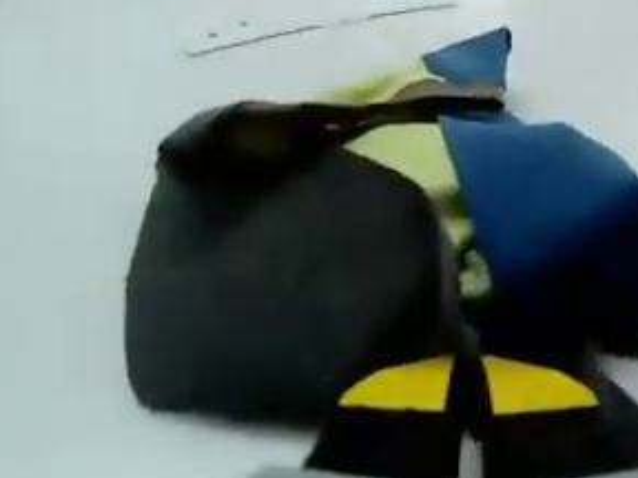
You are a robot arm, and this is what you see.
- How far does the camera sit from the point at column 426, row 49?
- Somewhere near 370 millimeters.
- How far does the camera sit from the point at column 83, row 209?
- Somewhere near 259 millimeters.
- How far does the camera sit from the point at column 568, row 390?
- Somewhere near 84 millimeters.
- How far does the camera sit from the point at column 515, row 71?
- Somewhere near 338 millimeters.
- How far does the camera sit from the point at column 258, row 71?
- Somewhere near 355 millimeters.
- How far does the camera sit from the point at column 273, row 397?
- Somewhere near 160 millimeters.
